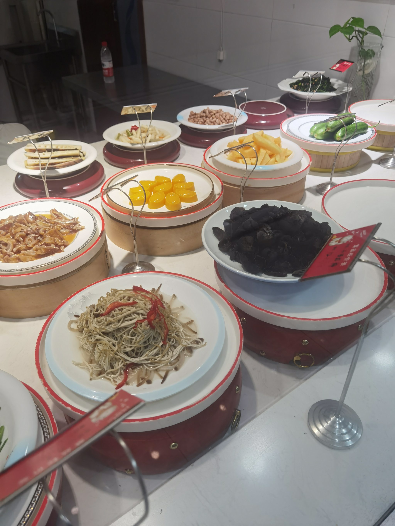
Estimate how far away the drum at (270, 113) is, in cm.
166.2
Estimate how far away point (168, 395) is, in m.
0.580
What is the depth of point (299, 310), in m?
0.754
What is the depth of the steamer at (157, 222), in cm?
111.1
